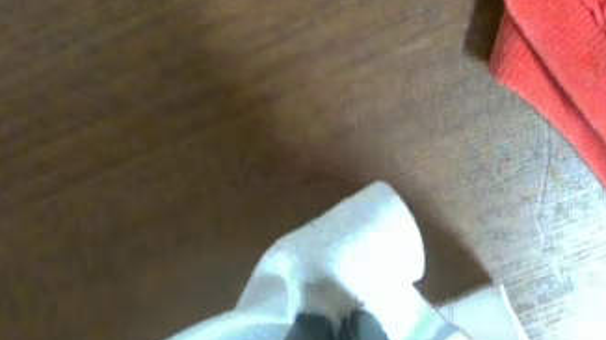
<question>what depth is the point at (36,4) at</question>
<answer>14.6 cm.</answer>
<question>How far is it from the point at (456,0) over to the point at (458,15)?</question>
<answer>0.4 cm.</answer>
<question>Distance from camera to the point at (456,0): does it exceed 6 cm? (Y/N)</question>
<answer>Y.</answer>
